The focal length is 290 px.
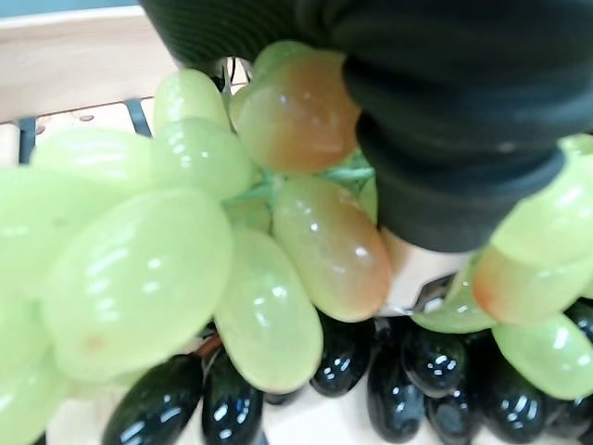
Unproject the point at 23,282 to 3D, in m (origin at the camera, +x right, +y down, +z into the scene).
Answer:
(-0.070, 0.011, 0.073)

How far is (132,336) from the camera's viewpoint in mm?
67

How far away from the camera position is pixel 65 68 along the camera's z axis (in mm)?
193

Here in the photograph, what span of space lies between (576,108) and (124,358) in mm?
98

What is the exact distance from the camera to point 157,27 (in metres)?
0.078

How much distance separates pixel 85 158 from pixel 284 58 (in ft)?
0.203

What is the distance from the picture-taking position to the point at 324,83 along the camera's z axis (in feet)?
0.226

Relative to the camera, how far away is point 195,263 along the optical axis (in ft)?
0.243

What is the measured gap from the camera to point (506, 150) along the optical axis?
4.8 cm

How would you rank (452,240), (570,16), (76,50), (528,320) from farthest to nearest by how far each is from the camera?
1. (76,50)
2. (528,320)
3. (452,240)
4. (570,16)

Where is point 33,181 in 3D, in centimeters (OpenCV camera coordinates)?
(-7.1, -1.5, 7.6)

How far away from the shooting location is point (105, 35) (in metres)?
0.189

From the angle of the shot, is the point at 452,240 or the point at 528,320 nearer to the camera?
the point at 452,240

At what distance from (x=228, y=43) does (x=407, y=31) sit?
5.2 centimetres

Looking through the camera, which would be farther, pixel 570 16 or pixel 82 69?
pixel 82 69

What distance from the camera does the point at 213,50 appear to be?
0.081 m

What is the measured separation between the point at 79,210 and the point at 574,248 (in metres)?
0.127
